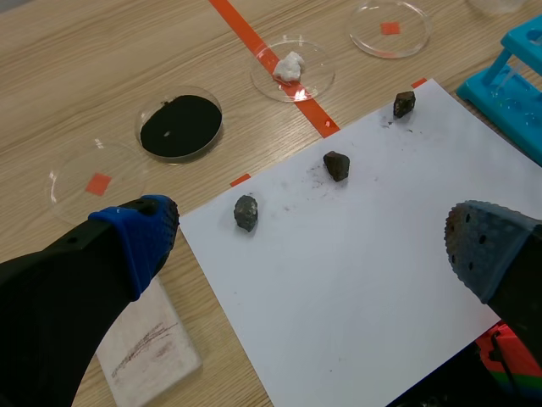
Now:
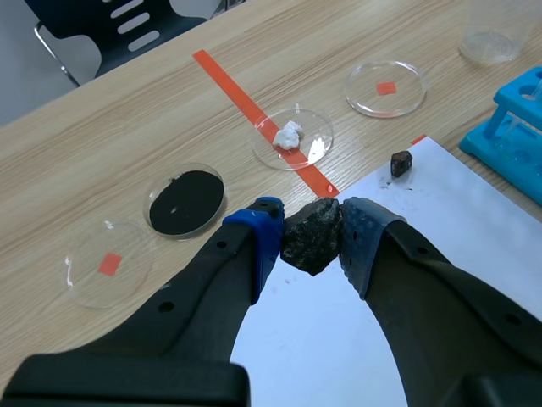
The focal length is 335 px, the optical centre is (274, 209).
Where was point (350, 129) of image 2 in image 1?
[351, 66]
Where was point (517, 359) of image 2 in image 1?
on the gripper
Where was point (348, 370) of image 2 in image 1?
[340, 291]
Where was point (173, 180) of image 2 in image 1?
[166, 103]
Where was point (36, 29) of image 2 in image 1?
out of view
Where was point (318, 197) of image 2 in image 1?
[317, 131]
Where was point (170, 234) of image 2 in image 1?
[164, 156]
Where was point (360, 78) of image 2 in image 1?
[364, 15]
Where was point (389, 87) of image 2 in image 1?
[394, 28]
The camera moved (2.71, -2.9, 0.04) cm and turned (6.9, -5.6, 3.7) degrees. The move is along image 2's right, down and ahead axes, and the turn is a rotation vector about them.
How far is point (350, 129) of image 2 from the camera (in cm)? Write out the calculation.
In image 1: (351, 66)
Lens distortion: small
With the camera's turn undone = (351, 66) rotated by (-6.9, 5.6, -3.7) degrees = (374, 103)
Disparity in y = 103 − 129 = -26 px
Pixels from centre = 103 − 209 = -106 px
Depth = (focal length × move down − pixels from centre × move ahead) / disparity = (335 × (-2.9) − (-106) × 0.04) / (-26) = (-971.5 − (-4.24)) / (-26) = -967.26 / (-26) = 37.2 cm
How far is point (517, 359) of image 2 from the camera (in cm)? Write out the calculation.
In image 1: it moves with the camera, so can't triangulate
Depth ≈ 6.1 cm
